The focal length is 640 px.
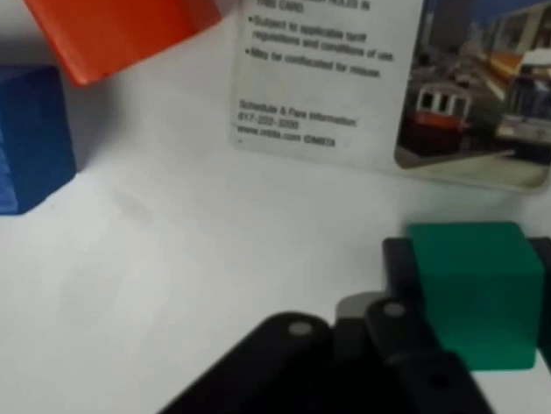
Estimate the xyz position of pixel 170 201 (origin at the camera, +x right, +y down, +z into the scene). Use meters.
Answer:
(-0.028, -0.002, 0.177)

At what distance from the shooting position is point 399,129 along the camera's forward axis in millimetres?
160

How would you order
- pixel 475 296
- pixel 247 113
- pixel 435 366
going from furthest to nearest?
pixel 247 113 → pixel 475 296 → pixel 435 366

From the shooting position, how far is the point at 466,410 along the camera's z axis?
8.8 centimetres

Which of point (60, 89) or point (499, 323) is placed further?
point (60, 89)

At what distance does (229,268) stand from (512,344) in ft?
0.26

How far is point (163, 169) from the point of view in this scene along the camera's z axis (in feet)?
0.57

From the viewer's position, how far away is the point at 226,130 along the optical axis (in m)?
0.17

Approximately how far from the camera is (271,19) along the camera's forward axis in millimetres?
154

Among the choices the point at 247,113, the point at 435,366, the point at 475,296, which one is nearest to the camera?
the point at 435,366

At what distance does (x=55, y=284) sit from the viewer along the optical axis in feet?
0.63

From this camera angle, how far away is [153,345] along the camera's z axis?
0.644 ft

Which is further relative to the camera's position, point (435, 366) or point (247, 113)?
point (247, 113)

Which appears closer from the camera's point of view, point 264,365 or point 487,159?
point 264,365

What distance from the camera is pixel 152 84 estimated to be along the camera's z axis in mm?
165

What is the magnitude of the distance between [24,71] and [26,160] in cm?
2.1

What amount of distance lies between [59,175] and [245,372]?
0.278 feet

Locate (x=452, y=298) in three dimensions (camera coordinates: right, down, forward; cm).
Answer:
(4.1, 2.1, 14.4)

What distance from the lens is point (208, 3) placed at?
14.7 cm

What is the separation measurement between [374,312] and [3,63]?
4.37 inches

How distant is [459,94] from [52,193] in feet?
0.36

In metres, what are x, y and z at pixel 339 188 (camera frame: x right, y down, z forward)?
(0.017, -0.005, 0.169)

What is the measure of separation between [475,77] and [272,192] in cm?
6.0
